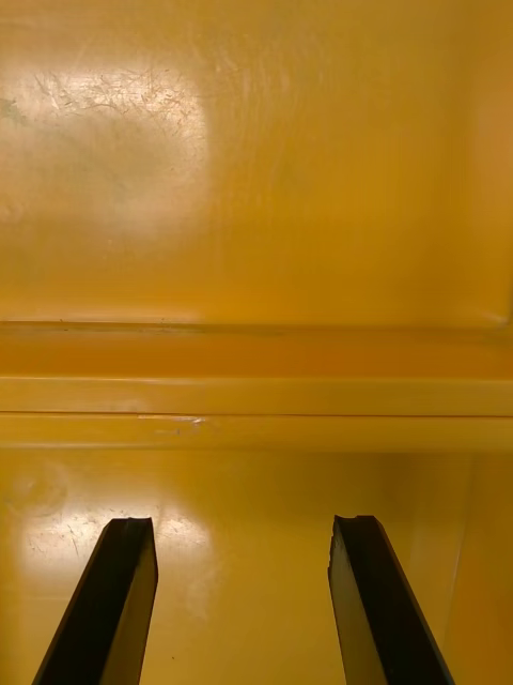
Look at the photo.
What's the distance from my viewpoint to point [110, 347]? (Unit: cm)

18.7

Roughly how far is point [407, 262] from point [33, 167] in the actual scene? (Unit: cm)

18.7

Give the depth of point [68, 81] relative to the camera. (Unit: cm)

18.8

what depth is point [276, 302] at
(Unit: cm)

21.5

Depth to point [407, 262], please. (Unit: cm)

21.1

What distance separates point [109, 345] from the camera? (Unit: cm)

18.9

Estimate the distance between the camera and point [319, 212]. (Unit: cm)

20.4

